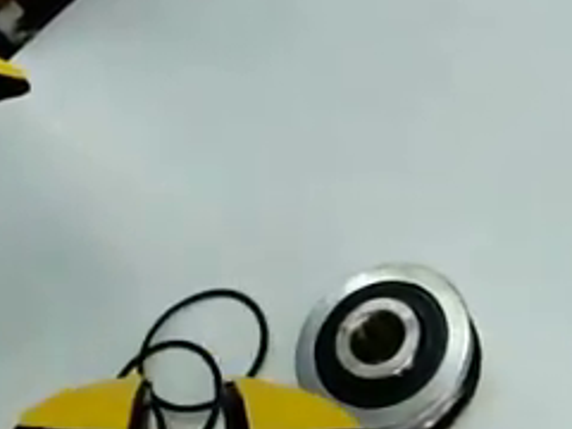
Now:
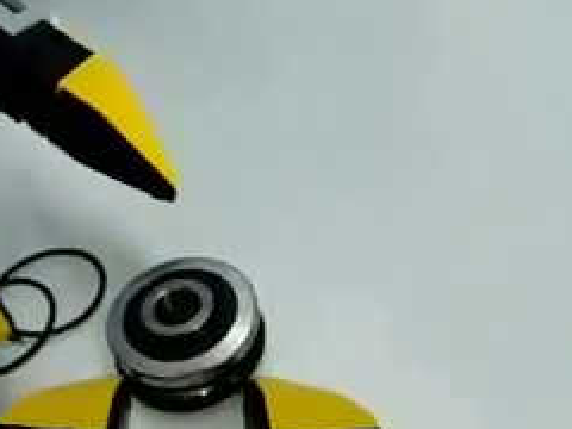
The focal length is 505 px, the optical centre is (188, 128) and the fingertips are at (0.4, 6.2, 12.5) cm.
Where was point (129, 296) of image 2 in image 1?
[313, 337]
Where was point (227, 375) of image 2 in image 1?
[455, 396]
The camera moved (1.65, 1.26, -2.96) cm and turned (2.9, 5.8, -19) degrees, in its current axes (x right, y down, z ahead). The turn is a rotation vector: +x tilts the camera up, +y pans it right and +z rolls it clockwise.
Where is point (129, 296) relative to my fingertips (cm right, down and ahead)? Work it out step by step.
In image 1: (313, 337)
Lens distortion: too large to triangulate
Estimated depth ≈ 13.7 cm
Right of the camera ≈ -1.7 cm
Down from the camera ≈ 4.8 cm
From the fingertips = (right, down, depth) - fingertips = (-1.7, 4.8, 13.7) - (0.4, 6.2, 12.5) = (-2.1, -1.4, 1.2) cm
Between the fingers? maybe
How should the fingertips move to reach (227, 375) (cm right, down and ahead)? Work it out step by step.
In image 1: (455, 396)
Lens distortion: too large to triangulate
Estimated depth ≈ 11.7 cm
Right of the camera ≈ 1.0 cm
Down from the camera ≈ 6.3 cm
From the fingertips = (right, down, depth) - fingertips = (1.0, 6.3, 11.7) - (0.4, 6.2, 12.5) = (0.6, 0.1, -0.8) cm
Between the fingers? yes
